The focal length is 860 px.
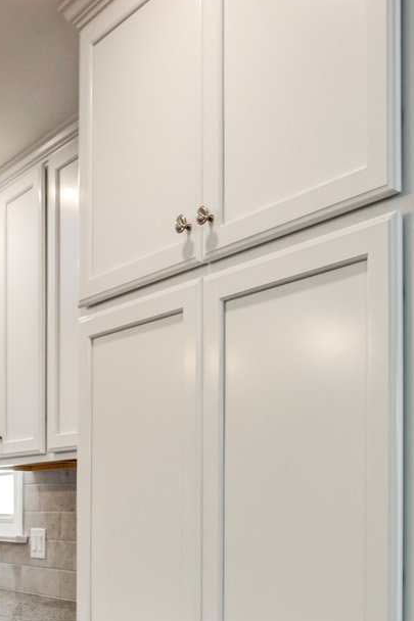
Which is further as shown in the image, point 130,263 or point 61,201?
point 61,201

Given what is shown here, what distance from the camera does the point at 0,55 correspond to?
2475 mm

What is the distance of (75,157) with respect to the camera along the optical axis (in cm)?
276

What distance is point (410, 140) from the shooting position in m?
1.33

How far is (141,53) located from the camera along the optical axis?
196 centimetres

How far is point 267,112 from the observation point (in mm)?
1572

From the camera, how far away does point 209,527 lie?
156 centimetres

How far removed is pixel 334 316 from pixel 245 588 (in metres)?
0.50

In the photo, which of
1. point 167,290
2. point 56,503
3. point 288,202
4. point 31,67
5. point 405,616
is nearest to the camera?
point 405,616

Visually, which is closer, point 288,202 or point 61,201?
point 288,202

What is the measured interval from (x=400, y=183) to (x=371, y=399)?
32cm

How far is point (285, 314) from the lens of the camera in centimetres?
149

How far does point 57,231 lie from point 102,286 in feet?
3.05

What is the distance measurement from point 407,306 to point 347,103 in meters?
0.34

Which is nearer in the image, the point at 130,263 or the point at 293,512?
the point at 293,512

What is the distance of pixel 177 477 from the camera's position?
167 centimetres

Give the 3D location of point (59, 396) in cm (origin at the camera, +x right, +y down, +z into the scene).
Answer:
(-46, 27, 270)

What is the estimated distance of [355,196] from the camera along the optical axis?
137cm

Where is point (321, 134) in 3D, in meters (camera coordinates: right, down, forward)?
(0.18, -0.27, 1.46)

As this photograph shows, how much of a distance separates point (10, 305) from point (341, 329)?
1864 millimetres

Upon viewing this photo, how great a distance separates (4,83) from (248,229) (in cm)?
133

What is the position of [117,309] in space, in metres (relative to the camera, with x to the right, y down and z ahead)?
(-0.20, 0.00, 1.92)

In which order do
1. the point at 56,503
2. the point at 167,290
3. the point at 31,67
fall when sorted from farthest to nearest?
1. the point at 56,503
2. the point at 31,67
3. the point at 167,290
